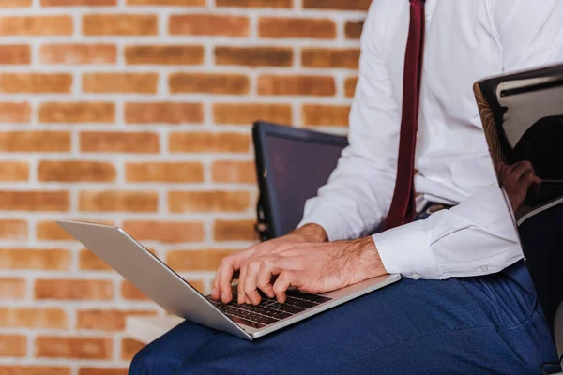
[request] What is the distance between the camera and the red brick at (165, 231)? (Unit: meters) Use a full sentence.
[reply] The photo places the red brick at (165, 231) at a depth of 2.34 m.
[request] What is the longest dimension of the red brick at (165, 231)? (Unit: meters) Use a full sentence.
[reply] The span of the red brick at (165, 231) along its longest direction is 0.21 m.
